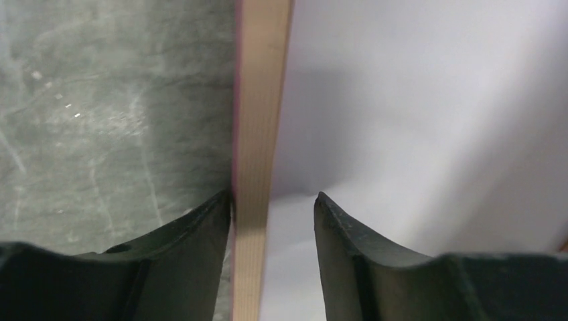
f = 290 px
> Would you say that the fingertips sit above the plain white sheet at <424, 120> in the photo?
No.
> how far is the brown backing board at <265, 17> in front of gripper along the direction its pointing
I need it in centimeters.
2.5 centimeters more.
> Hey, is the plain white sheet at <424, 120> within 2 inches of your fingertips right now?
No
